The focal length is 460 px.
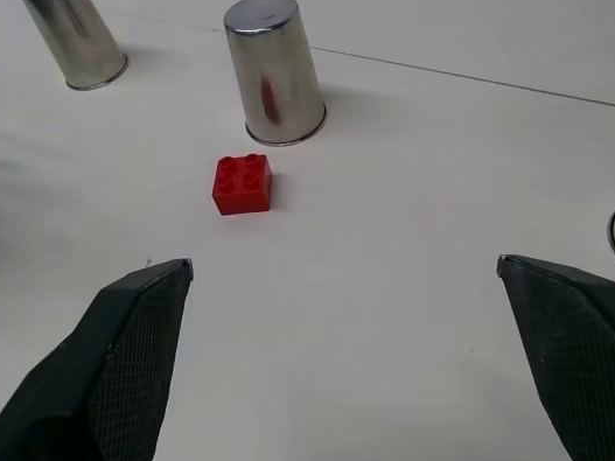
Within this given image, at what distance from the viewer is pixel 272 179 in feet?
0.96

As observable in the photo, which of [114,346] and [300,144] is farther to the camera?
[300,144]

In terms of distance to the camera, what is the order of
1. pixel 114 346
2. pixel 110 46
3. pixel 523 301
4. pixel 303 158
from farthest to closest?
pixel 110 46, pixel 303 158, pixel 523 301, pixel 114 346

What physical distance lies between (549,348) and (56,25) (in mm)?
415

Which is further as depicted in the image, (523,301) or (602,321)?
(523,301)

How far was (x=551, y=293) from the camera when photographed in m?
0.08

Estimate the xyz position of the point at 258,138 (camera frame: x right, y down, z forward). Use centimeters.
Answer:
(-3.4, -6.3, 31.6)

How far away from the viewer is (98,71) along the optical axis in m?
0.39

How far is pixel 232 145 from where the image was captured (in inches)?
12.57

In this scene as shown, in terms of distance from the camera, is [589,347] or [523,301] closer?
[589,347]

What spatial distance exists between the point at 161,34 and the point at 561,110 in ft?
1.14

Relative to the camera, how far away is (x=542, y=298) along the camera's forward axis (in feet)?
0.28

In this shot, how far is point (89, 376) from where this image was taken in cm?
5.9

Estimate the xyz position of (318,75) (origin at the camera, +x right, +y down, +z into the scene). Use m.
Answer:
(0.008, -0.118, 0.351)

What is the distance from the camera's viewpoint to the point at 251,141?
318 mm

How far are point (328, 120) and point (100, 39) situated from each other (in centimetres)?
21.8

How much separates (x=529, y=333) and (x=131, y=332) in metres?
0.07

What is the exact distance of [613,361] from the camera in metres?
0.07

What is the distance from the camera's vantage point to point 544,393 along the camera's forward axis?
0.277 feet

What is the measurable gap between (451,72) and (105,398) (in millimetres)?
327

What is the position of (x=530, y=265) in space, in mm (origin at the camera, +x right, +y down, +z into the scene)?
(45, 7, 92)

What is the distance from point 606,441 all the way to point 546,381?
1.6 centimetres

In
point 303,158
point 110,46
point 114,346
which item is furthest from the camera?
point 110,46
